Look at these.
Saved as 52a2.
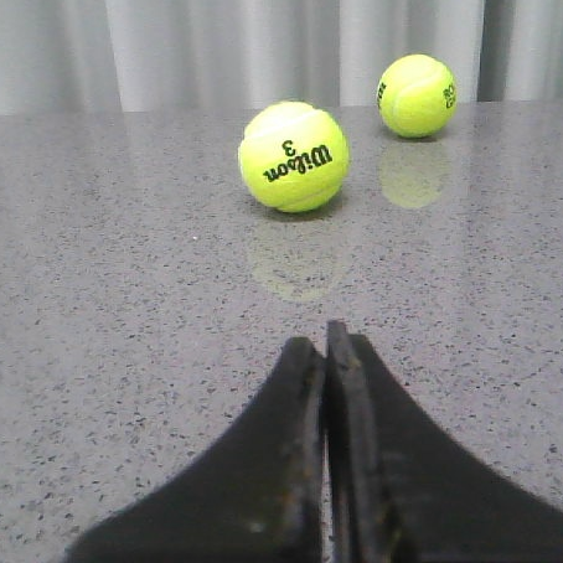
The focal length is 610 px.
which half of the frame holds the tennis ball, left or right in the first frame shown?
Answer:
Right.
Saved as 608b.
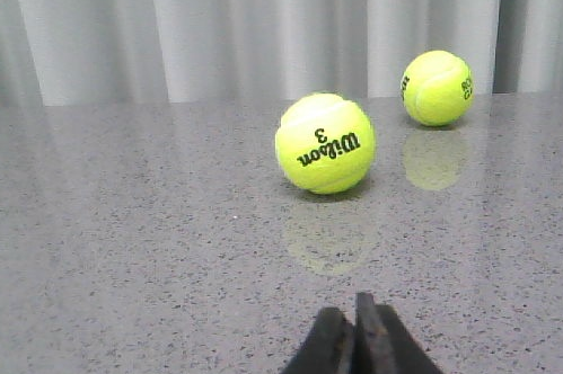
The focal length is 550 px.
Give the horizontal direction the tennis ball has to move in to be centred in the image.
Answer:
Left.
